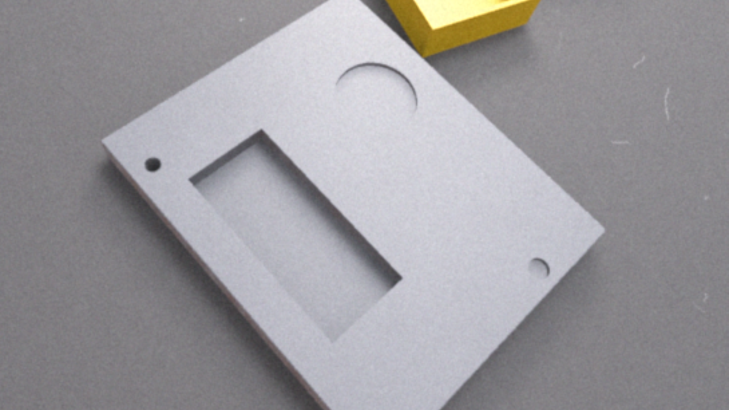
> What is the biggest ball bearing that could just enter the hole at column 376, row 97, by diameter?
2 inches
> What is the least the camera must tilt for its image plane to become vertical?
65°
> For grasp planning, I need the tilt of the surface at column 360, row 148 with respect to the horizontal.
0°
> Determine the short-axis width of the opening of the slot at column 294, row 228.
2 inches
